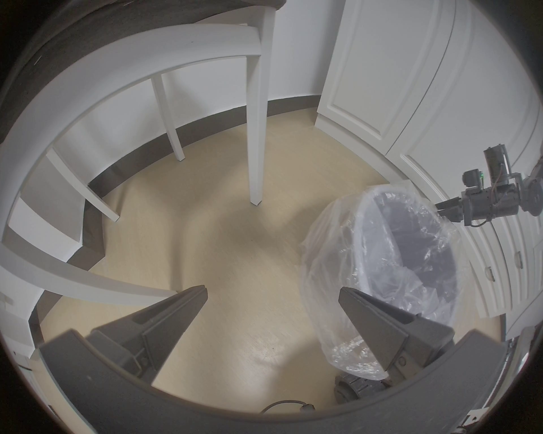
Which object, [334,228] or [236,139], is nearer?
[334,228]

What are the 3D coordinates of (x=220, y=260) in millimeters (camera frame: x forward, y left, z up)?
(340, 125, -107)

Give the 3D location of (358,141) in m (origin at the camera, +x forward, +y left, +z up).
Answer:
(0.573, -0.407, 0.356)

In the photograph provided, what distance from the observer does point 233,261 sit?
13.46 inches

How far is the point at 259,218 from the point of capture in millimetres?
408

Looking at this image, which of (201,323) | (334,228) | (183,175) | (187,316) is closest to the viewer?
(187,316)

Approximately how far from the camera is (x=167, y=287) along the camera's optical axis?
0.290 meters

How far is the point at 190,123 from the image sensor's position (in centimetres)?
48.7

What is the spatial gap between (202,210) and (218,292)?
23.1 centimetres

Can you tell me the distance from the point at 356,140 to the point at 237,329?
2.725 feet

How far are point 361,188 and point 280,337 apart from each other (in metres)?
0.560

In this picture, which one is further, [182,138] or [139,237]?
[182,138]

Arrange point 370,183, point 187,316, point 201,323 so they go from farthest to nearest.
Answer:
point 370,183 → point 201,323 → point 187,316

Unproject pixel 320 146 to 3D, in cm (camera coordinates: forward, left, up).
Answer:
(62.2, -22.8, 33.1)

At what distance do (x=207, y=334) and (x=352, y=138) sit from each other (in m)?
0.891

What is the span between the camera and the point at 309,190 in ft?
1.570

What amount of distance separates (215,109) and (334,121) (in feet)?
1.809

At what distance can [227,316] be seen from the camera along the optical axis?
27.9 cm

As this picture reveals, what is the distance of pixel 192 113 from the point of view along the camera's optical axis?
18.26 inches

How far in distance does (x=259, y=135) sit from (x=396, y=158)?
0.594m

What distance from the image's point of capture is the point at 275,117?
0.730m

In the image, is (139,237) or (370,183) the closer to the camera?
(139,237)

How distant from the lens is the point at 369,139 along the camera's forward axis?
51.7cm
